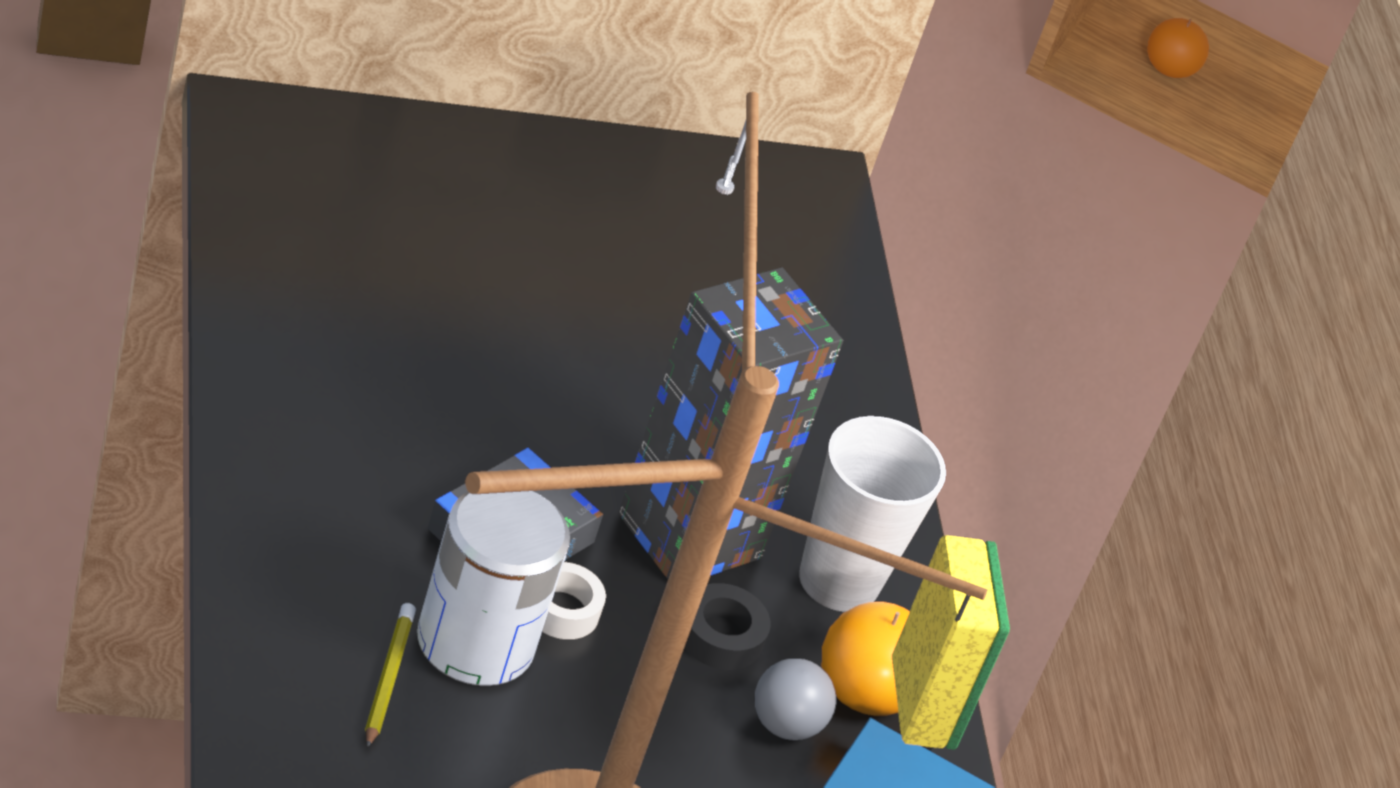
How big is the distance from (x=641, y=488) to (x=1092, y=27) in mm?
1887

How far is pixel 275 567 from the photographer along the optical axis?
2.183 metres

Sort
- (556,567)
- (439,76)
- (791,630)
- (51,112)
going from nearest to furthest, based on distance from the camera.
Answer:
(556,567)
(791,630)
(439,76)
(51,112)

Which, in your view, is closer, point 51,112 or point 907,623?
point 907,623

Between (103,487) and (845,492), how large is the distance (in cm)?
81.6

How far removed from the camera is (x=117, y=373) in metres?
2.704

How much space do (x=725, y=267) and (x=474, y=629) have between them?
0.464 metres

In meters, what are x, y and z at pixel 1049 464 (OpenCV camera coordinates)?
(0.348, 0.070, 3.498)

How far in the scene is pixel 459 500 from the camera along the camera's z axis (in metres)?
2.111

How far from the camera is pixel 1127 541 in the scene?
2.941 m

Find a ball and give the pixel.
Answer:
(795,699)

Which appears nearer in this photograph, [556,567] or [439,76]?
[556,567]

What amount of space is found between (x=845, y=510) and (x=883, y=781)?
180 millimetres

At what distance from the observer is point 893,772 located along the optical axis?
214.0 cm

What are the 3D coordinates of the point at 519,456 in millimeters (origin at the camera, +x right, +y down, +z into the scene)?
(-116, 40, 2264)

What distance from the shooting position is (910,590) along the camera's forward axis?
230.4 centimetres

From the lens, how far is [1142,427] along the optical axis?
357.2 cm

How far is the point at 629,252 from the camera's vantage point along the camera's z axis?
8.117 ft
